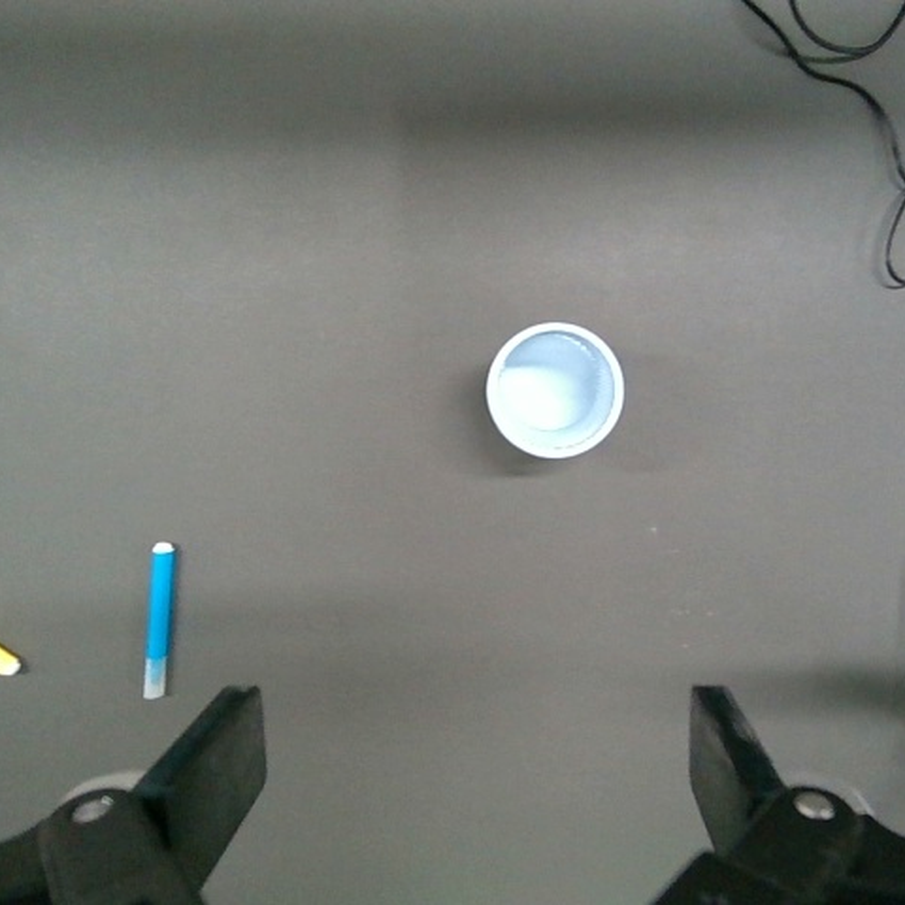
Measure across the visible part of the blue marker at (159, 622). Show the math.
Physical size ≈ 13.8 cm
Edge pixels: (155, 699), (164, 542)
Size in pixels = √((164 − 155)² + (699 − 542)²) = 157 px
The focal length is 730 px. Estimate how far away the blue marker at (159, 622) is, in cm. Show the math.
Depth = focal length × physical size ÷ size in pixels = 730 × 13.8 ÷ 157 = 64.2 cm
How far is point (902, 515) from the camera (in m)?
0.588
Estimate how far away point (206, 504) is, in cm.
59.7
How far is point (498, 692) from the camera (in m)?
0.613
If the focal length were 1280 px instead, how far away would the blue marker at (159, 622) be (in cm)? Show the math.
Depth = focal length × physical size ÷ size in pixels = 1280 × 13.8 ÷ 157 = 112.5 cm
